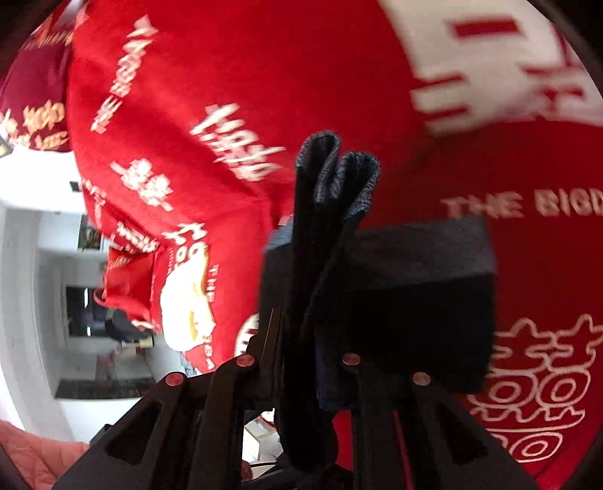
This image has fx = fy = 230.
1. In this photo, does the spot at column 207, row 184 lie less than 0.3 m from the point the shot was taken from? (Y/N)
N
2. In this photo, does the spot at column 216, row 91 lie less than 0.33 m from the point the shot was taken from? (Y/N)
Y
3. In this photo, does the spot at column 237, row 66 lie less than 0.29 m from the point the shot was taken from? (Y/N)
Y
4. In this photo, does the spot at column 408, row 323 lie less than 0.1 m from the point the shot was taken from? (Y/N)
N
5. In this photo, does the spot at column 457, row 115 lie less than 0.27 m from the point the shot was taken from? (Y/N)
Y
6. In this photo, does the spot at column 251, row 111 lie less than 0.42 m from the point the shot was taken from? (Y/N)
Y
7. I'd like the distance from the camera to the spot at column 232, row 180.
approximately 0.427 m
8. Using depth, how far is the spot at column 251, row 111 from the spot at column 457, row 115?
approximately 0.230 m
